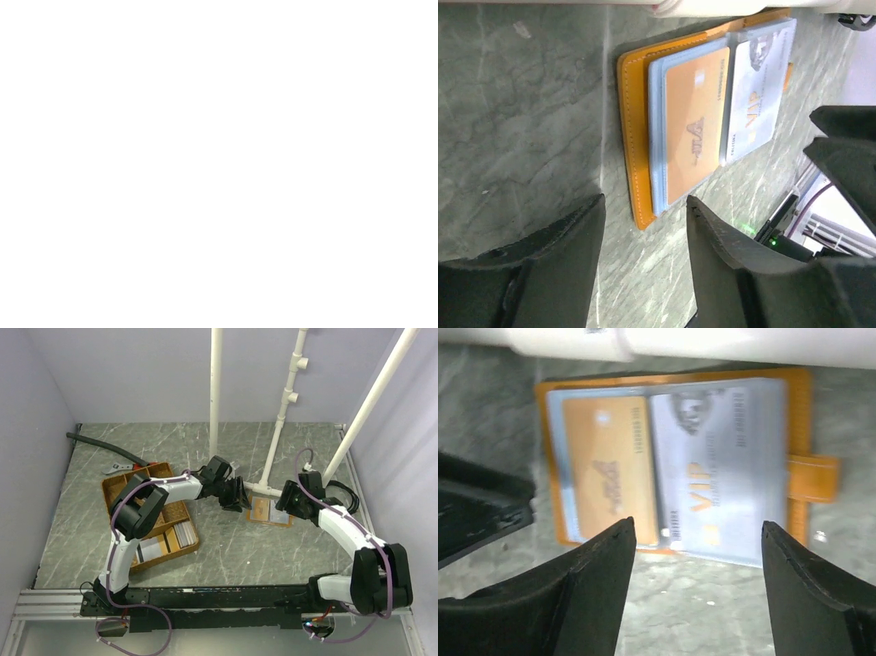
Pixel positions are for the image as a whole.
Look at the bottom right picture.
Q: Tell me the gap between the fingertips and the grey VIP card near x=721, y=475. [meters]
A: 0.044 m
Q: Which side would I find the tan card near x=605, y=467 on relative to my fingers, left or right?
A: left
